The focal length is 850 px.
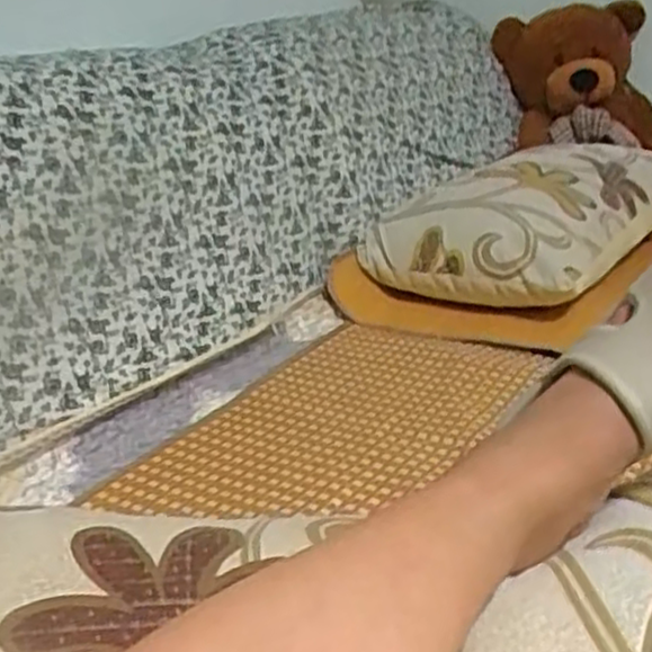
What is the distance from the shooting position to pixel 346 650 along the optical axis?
0.422m

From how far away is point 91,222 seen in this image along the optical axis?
953 millimetres

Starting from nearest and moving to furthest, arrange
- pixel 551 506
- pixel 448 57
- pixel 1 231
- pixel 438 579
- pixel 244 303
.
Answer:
pixel 438 579 → pixel 551 506 → pixel 1 231 → pixel 244 303 → pixel 448 57

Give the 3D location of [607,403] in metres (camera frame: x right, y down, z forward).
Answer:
(0.178, 0.049, 0.539)

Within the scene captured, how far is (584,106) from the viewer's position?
1.881 metres

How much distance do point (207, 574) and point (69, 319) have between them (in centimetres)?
47.2

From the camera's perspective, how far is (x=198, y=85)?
1.199 metres

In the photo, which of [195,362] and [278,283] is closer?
[195,362]

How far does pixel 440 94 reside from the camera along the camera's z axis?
167.0cm

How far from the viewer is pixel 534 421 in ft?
1.761

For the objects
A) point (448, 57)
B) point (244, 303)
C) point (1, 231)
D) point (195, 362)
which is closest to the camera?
point (1, 231)

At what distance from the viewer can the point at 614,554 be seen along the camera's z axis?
1.707 ft

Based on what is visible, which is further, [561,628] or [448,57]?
[448,57]

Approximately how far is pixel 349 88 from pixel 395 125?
0.117 m

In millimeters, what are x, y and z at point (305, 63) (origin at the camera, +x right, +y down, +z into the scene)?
(-33, -427, 1387)

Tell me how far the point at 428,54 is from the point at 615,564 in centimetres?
137.7

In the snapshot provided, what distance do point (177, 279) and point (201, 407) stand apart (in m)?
0.161

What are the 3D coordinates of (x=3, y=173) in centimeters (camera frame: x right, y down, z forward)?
(-33.7, -15.9, 88.3)

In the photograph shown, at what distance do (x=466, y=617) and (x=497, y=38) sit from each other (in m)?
1.693

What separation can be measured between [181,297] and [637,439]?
64.3 cm

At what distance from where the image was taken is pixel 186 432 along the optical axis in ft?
3.101

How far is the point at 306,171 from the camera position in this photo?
1.281m
